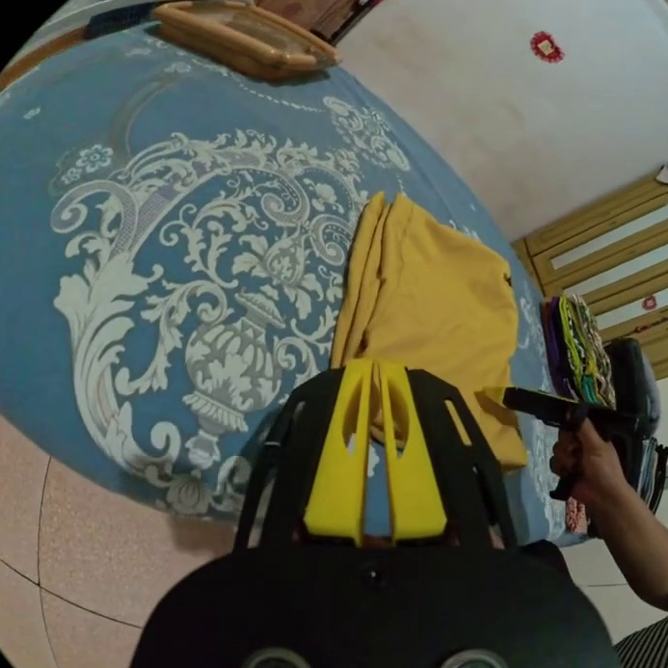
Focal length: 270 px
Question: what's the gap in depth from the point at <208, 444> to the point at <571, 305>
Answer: 28.2 inches

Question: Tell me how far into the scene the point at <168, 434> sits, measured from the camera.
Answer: 6.7 inches

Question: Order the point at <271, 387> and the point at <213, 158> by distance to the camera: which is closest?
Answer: The point at <271, 387>

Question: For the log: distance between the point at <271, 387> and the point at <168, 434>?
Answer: 3.7 inches

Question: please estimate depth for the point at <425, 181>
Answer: 26.2 inches

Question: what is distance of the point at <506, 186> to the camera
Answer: 90.6 inches

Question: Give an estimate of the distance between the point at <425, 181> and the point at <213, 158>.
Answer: 22.9 inches

